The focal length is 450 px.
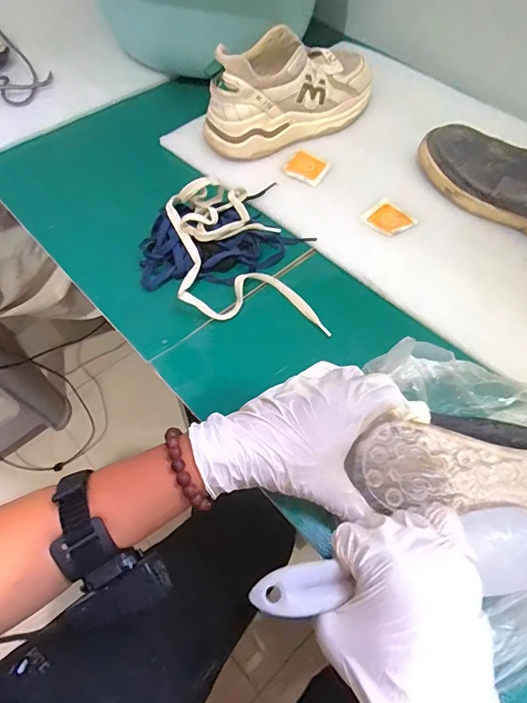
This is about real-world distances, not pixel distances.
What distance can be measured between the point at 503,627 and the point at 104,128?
682 mm

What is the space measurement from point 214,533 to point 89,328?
917mm

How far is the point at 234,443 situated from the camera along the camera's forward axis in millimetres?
311

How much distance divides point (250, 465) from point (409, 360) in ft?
0.545

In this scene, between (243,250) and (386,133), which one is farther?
(386,133)

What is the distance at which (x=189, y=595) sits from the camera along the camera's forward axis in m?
0.459

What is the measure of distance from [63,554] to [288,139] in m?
0.490

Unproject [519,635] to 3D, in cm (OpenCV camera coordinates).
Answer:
(16.7, 18.5, 29.2)

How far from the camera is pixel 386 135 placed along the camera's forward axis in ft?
1.879

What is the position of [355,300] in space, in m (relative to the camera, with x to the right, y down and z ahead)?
(0.092, -0.051, 0.450)

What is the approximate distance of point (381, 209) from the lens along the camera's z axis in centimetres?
49.6

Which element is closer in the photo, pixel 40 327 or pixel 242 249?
pixel 242 249

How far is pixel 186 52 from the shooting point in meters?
0.611

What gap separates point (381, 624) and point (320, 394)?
15.2cm

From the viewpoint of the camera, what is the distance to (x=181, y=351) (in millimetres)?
406

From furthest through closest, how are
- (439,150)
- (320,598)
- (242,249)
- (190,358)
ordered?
1. (439,150)
2. (242,249)
3. (190,358)
4. (320,598)

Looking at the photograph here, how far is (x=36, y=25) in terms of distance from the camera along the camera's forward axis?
36.02 inches

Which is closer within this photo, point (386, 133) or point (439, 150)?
point (439, 150)

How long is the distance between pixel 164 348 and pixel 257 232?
15.4 centimetres

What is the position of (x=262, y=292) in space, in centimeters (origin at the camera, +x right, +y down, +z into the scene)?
(-0.1, -5.8, 44.0)

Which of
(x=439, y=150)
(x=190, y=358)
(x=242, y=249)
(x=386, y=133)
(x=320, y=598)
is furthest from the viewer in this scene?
(x=386, y=133)

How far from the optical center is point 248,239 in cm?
45.8

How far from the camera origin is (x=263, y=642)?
0.917 meters
